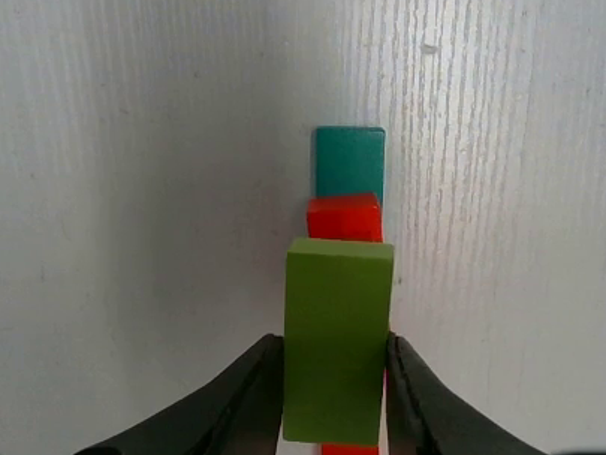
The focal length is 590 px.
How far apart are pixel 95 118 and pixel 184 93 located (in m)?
0.035

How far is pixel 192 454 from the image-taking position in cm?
7.5

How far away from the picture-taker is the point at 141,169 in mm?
235

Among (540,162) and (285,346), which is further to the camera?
(540,162)

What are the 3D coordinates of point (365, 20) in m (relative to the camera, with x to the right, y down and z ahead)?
(0.023, -0.074, 0.217)

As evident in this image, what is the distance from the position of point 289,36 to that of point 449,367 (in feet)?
0.490

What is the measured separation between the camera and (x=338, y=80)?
0.223 m

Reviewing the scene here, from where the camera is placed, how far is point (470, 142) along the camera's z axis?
0.225 meters

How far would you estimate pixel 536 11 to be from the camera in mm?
213

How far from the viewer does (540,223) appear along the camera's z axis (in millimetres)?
231

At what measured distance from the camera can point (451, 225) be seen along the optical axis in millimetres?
233

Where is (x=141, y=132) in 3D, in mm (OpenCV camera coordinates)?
(-60, -35, 231)

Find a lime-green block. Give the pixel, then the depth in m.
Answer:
(337, 340), 0.142 m

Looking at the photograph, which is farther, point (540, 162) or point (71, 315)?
point (71, 315)

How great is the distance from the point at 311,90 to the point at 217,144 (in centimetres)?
4.1

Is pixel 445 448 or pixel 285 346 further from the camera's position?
pixel 285 346

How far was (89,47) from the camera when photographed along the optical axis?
0.225 m

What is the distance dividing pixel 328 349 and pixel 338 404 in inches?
0.62
